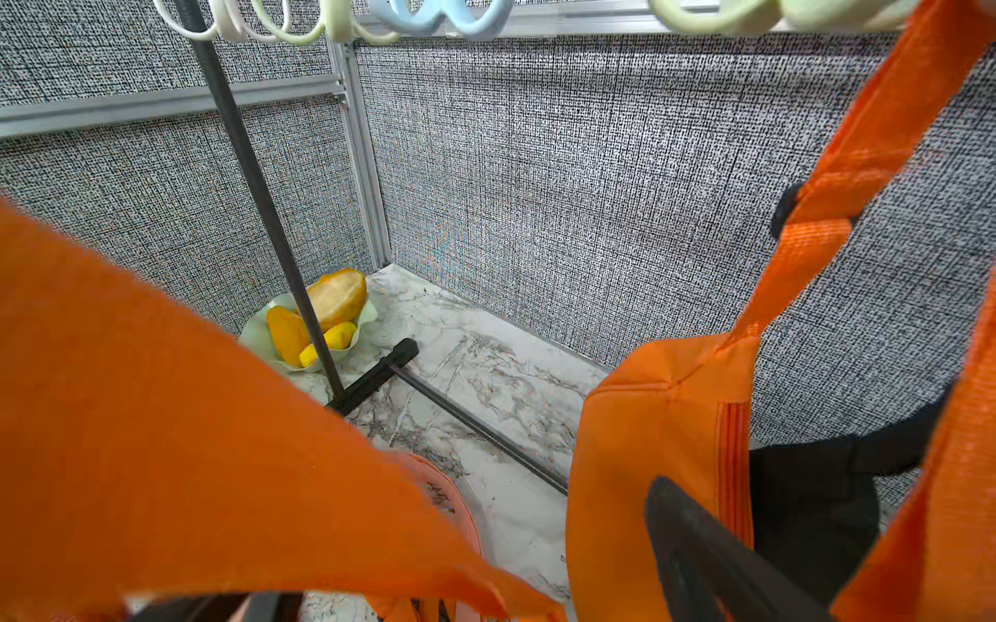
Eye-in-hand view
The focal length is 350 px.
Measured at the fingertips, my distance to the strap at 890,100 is 14.8 cm.
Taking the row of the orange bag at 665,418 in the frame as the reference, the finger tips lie below it.
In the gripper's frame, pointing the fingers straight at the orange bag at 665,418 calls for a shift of 10.4 cm right and 5.9 cm down.
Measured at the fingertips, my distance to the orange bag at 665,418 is 15.1 cm.
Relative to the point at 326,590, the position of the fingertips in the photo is higher.
